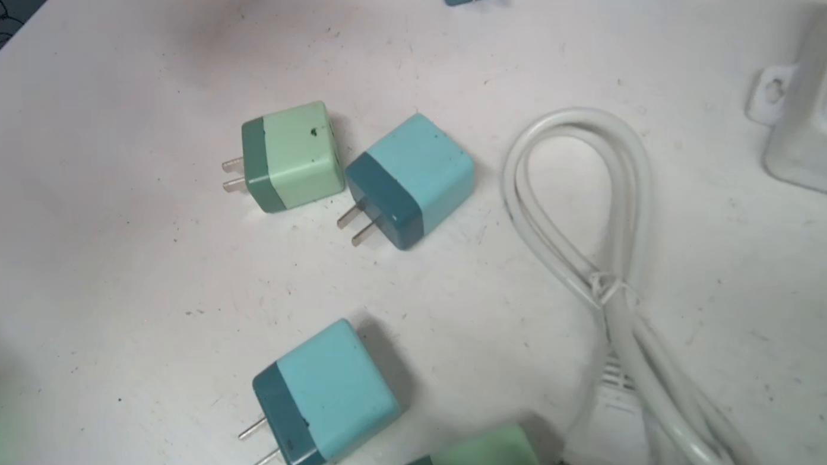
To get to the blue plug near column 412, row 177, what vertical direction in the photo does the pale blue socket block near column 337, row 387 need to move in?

up

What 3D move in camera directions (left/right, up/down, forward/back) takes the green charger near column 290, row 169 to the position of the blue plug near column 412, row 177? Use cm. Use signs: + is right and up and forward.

(5.6, -0.8, -1.8)

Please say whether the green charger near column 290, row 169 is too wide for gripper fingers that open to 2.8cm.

yes

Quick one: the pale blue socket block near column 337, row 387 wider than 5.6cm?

no

